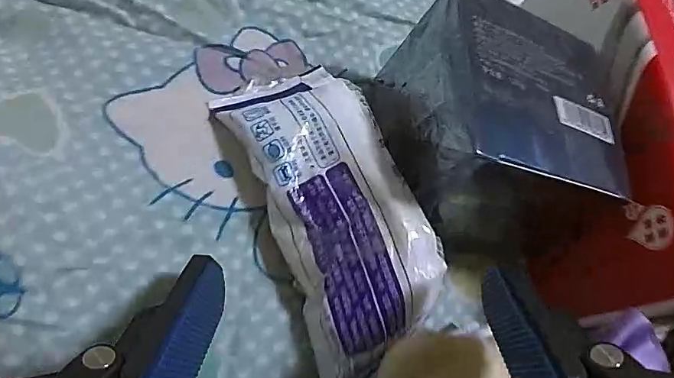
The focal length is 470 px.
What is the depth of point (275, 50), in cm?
17.8
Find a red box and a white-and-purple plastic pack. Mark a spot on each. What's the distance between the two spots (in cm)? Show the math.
Red box: pixel (673, 252), depth: about 13.0 cm
White-and-purple plastic pack: pixel (359, 245), depth: about 13.2 cm
Offset across the image: about 10.7 cm
Depth offset = 13.2 - 13.0 = 0.2 cm
Total distance = sqrt(offset across the image^2 + depth offset^2) = sqrt(10.7^2 + 0.2^2) = 10.7 cm
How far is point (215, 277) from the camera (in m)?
0.110
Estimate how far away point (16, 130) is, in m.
0.117
